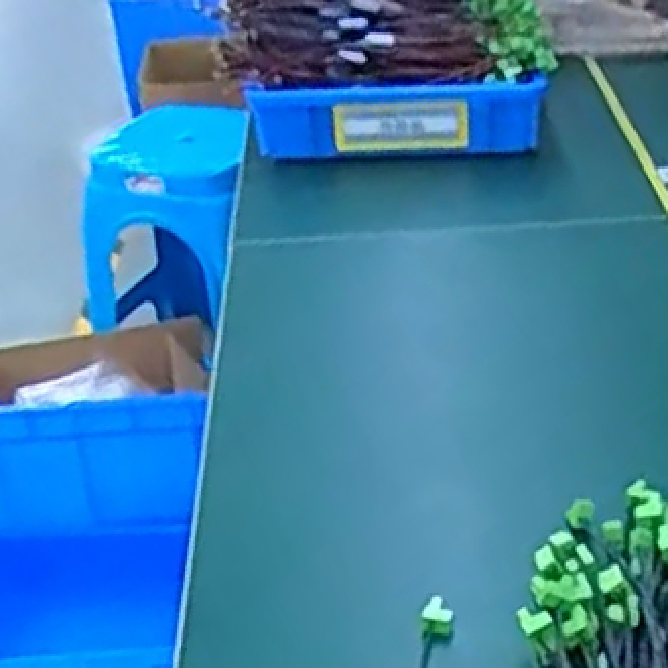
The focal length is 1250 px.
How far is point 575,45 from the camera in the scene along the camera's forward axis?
1455 mm

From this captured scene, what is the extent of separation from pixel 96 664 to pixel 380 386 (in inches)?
13.07

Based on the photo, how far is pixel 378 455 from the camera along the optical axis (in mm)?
1062

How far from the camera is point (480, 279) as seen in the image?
42.96 inches

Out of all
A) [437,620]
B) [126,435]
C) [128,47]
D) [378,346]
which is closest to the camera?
[437,620]

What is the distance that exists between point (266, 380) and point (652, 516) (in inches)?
18.28

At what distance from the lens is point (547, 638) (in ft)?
2.097

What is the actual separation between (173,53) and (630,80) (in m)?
1.268

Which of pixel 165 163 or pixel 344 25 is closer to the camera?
pixel 344 25

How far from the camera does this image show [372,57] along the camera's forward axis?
4.001 ft

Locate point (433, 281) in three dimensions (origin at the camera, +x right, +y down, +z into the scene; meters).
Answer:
(0.088, -0.047, 1.097)

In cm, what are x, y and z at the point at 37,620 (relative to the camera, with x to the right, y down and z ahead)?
(-30.8, 29.9, 132.9)

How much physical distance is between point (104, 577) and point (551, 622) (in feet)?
2.634

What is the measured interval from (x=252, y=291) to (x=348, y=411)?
0.443 feet

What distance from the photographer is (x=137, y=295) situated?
223.7cm

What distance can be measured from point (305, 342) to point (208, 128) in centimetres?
93.3

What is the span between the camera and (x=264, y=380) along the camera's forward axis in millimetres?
1086

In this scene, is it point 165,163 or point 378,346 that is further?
point 165,163

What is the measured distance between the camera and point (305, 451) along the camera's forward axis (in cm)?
106.3

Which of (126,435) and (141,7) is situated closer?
(126,435)

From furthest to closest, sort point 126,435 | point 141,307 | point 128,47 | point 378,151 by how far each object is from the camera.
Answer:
point 128,47, point 141,307, point 126,435, point 378,151

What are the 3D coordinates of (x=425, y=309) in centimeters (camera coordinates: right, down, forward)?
(8.1, -2.2, 109.6)

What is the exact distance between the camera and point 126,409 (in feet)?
4.494
